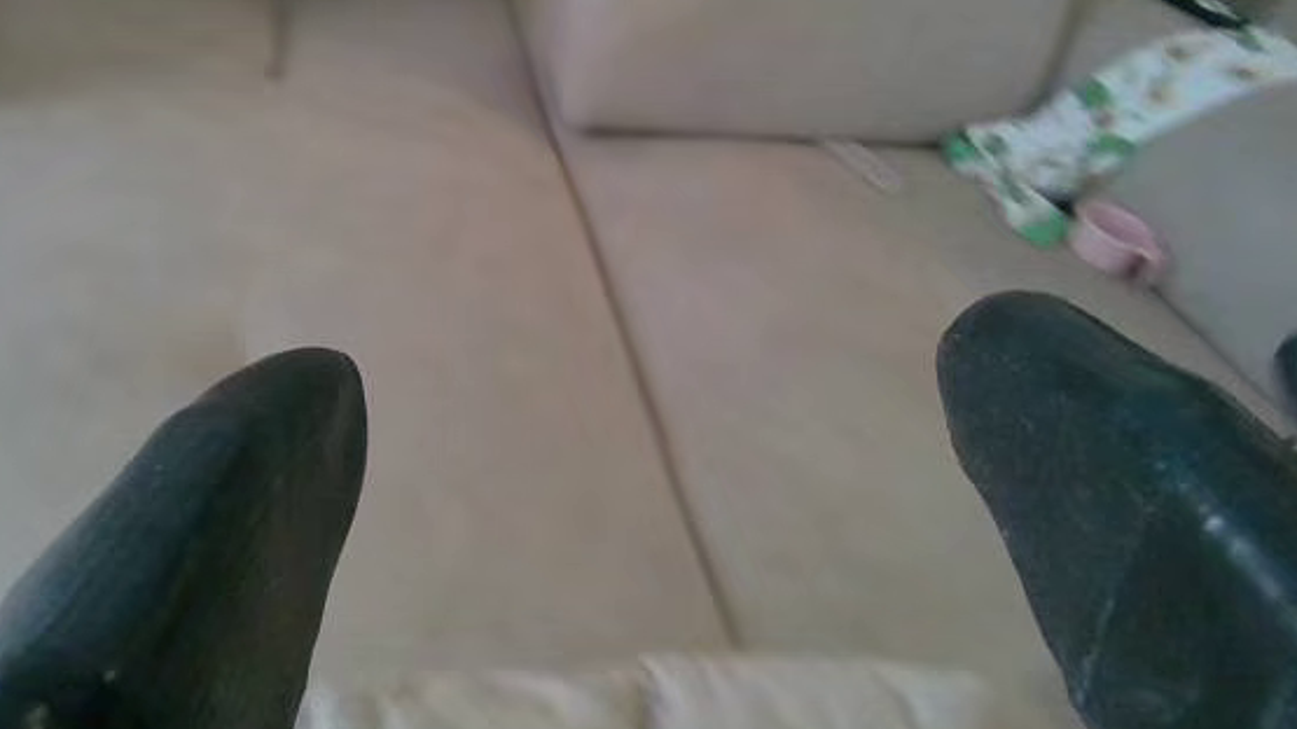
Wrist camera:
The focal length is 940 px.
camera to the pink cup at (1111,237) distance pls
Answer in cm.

about 91.4 cm

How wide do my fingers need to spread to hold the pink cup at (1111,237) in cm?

about 9.3 cm

